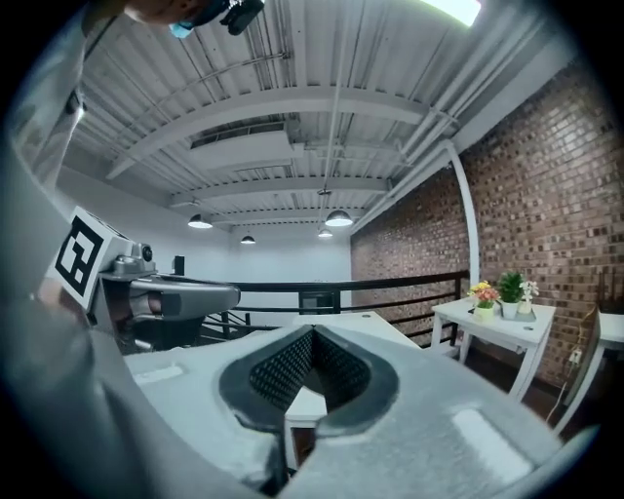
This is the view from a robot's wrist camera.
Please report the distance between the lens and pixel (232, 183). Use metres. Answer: 2.93 metres.
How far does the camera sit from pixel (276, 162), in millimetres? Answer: 2069 millimetres.
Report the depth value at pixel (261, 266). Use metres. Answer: 5.91 metres.
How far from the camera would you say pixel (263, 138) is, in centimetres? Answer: 150 centimetres.
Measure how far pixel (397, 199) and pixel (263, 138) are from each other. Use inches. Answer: 107 inches.
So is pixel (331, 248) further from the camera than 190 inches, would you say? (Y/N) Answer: Y.
